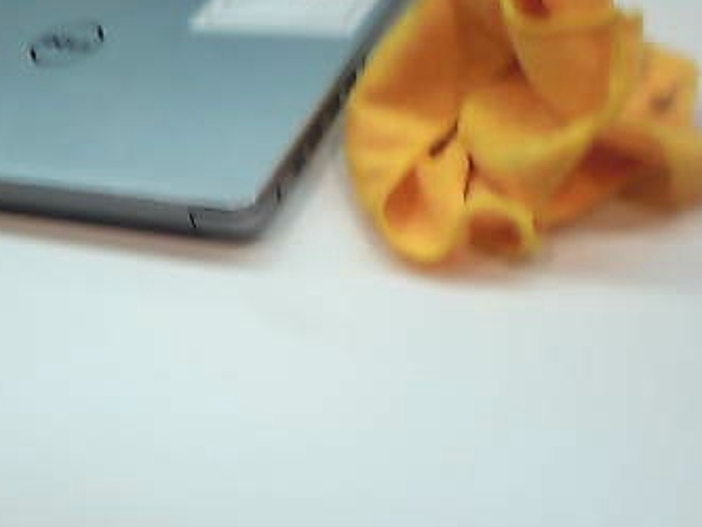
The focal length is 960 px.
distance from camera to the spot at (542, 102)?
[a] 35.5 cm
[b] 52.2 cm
a
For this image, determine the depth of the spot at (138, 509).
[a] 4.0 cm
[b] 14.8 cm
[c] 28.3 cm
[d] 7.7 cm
c
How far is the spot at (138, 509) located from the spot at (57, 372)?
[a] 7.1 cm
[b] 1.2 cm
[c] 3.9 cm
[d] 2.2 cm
a
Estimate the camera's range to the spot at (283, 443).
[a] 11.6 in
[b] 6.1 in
a
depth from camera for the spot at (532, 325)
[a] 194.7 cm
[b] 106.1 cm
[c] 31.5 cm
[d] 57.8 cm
c
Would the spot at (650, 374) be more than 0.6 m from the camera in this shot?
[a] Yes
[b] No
b
